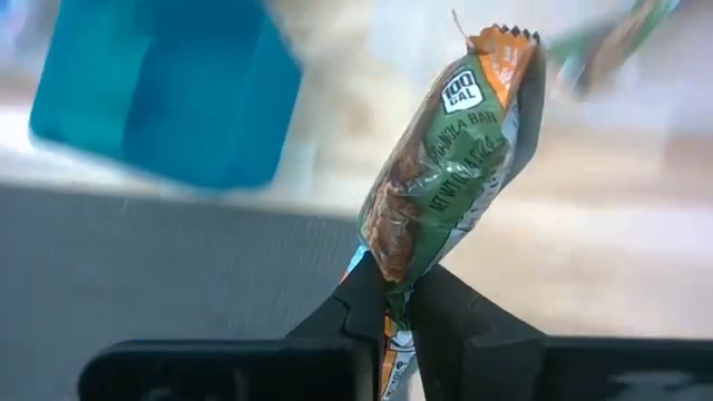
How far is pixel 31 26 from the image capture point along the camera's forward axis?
0.334 meters

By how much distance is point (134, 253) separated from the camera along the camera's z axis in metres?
0.319

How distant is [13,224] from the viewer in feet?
1.225

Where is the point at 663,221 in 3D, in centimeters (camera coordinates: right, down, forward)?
(17.1, 1.0, 20.1)

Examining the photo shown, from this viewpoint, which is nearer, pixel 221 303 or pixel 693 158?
pixel 693 158

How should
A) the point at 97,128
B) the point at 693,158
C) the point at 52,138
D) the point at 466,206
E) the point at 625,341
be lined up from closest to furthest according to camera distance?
1. the point at 625,341
2. the point at 466,206
3. the point at 693,158
4. the point at 52,138
5. the point at 97,128

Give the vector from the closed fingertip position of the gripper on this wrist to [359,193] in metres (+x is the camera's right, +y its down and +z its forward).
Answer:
(-0.010, -0.025, 0.149)

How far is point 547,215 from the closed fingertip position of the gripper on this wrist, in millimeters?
153

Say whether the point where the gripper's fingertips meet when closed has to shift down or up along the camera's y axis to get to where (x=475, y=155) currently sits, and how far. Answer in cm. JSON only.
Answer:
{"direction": "up", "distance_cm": 2.7}

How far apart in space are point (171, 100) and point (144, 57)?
0.052 m

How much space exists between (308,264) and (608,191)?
19.9 centimetres

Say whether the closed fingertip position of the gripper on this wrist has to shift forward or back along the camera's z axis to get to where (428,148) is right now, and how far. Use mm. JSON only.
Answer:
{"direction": "back", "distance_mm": 37}

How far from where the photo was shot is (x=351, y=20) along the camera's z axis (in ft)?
0.895

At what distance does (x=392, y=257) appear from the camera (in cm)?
8.3

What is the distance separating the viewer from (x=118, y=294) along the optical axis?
1.051 ft

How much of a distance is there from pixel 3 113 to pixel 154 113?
0.220 m

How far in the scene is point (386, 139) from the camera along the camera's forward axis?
0.256m

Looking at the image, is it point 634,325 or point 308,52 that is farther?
point 308,52

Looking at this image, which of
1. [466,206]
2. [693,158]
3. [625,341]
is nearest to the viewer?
[625,341]

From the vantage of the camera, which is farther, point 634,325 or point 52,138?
point 52,138

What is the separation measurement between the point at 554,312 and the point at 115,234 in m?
0.359

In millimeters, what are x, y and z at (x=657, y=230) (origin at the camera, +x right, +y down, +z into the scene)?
(168, 15, 201)

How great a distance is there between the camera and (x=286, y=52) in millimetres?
245

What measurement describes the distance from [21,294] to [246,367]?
467 mm

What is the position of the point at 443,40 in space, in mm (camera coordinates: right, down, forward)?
(59, -112, 249)

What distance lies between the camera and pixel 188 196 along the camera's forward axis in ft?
1.002

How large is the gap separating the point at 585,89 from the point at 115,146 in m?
0.372
